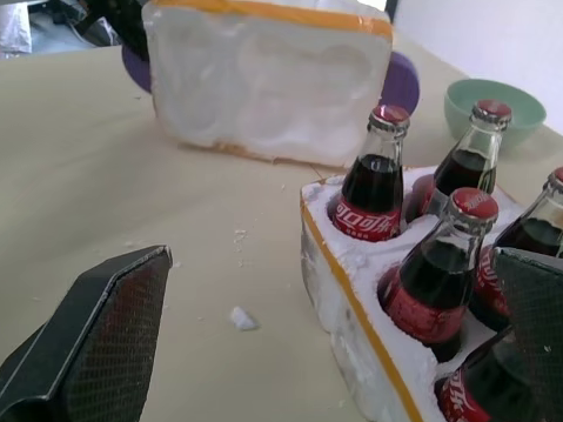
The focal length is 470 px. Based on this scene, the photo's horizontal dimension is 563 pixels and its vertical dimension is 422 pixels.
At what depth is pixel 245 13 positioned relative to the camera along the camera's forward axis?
46.2 centimetres

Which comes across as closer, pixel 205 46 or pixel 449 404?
pixel 449 404

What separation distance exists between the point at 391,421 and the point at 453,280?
93 mm

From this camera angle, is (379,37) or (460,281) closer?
(460,281)

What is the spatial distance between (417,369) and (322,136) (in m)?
0.349

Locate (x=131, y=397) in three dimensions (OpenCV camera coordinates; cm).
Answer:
(-2.5, 3.1, 7.4)

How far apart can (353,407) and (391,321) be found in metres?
0.100

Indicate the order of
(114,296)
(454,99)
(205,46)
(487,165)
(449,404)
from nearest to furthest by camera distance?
(114,296) → (449,404) → (487,165) → (205,46) → (454,99)

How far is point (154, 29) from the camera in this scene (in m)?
0.476

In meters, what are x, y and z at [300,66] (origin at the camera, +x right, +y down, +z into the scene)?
(0.020, -0.155, 0.506)

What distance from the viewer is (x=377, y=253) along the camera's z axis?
0.334m

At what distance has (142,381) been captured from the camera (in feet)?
0.261

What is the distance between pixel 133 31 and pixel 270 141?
19.3 centimetres

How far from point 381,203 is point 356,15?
0.749 feet

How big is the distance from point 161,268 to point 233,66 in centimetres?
44.6

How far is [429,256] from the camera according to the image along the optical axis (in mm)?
274

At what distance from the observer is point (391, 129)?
318 millimetres

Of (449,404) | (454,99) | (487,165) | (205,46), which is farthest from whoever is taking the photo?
(454,99)

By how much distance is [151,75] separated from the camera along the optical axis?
0.528 m

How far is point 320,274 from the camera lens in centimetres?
36.5

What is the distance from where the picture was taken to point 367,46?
47.8 centimetres

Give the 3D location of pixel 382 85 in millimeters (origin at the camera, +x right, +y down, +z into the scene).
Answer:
(110, -136, 513)

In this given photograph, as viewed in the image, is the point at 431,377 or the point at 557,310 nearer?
the point at 557,310
